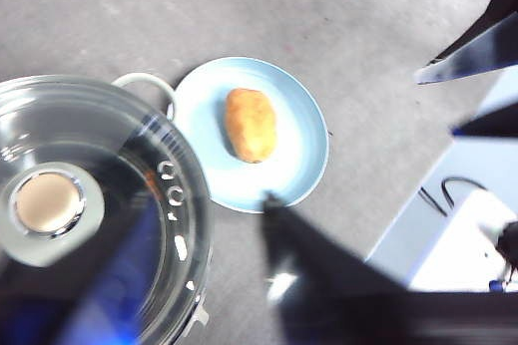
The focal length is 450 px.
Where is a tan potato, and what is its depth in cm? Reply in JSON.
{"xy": [251, 118], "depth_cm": 52.1}
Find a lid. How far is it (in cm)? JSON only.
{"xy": [49, 183], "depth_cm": 30.0}
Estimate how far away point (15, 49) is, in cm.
54.0
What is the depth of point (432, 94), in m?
0.662
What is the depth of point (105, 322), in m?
0.087
